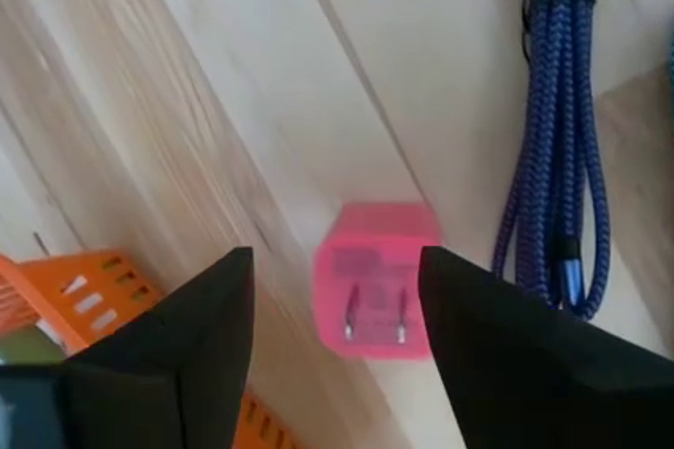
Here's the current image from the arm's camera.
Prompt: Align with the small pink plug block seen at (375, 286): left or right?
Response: right

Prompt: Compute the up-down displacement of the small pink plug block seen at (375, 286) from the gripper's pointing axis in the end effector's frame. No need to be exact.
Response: down by 17 mm

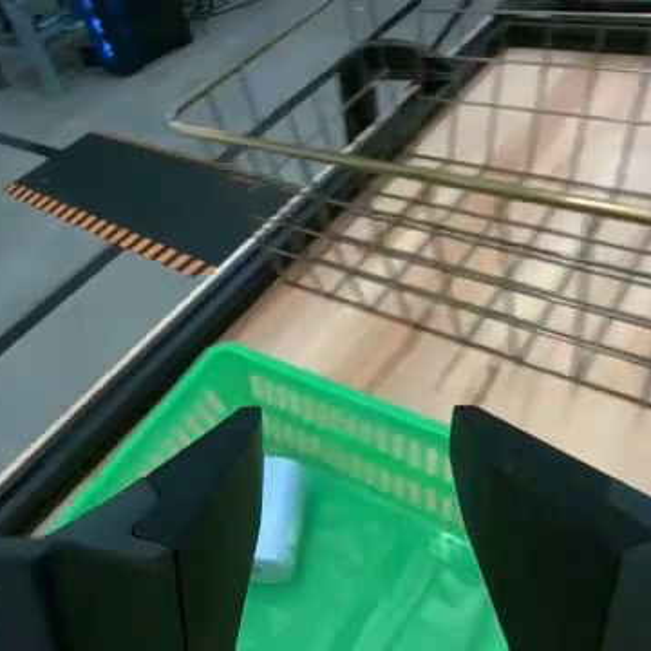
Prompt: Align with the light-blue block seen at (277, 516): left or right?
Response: left

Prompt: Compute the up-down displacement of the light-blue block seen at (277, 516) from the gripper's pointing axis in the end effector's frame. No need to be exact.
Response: down by 85 mm

